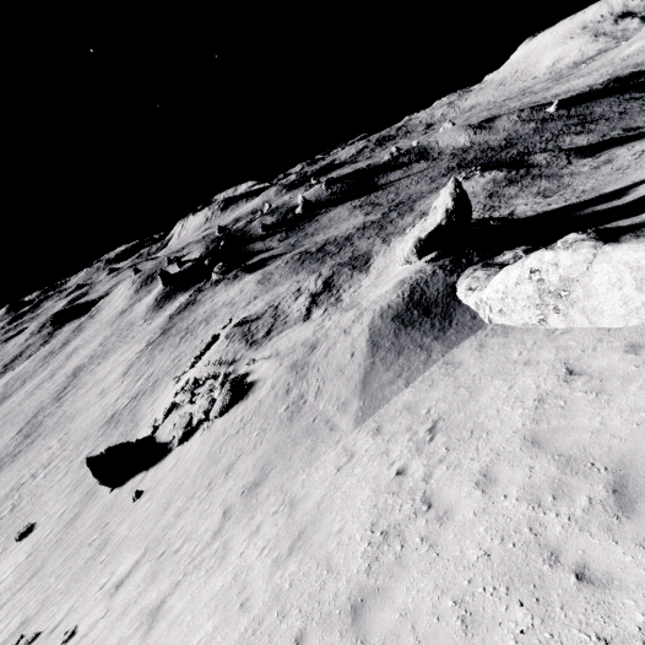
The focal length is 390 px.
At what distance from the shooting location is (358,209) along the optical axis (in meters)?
80.4

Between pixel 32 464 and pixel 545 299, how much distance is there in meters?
47.6

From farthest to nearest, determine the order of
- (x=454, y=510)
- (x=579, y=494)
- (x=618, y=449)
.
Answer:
(x=454, y=510)
(x=618, y=449)
(x=579, y=494)

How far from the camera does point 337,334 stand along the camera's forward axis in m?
18.1

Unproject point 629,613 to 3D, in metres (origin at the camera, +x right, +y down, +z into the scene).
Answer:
(3.03, 2.89, 3.93)

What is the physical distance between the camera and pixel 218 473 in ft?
45.8

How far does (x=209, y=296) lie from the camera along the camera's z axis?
6076 cm

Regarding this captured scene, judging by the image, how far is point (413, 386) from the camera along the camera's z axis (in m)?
12.2

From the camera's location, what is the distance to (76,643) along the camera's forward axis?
9.90 meters

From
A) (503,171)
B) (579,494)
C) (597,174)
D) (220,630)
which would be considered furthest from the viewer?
(503,171)

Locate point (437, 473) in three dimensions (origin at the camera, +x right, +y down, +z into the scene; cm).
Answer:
(225, 303, 779)

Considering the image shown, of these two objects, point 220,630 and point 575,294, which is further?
point 575,294

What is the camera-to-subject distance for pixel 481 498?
6.51m

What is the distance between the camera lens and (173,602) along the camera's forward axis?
29.4 ft

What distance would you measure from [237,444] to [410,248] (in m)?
11.9

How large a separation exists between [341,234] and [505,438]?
50.4 m

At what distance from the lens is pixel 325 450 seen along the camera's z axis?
38.6ft

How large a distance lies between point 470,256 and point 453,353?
6588 millimetres

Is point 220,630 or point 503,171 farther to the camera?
point 503,171

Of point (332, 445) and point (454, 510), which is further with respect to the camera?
point (332, 445)

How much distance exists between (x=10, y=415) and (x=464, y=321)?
3092 inches

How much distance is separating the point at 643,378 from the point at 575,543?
3666 mm

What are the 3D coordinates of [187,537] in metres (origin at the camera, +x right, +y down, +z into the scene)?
(-4.19, 6.65, 11.54)
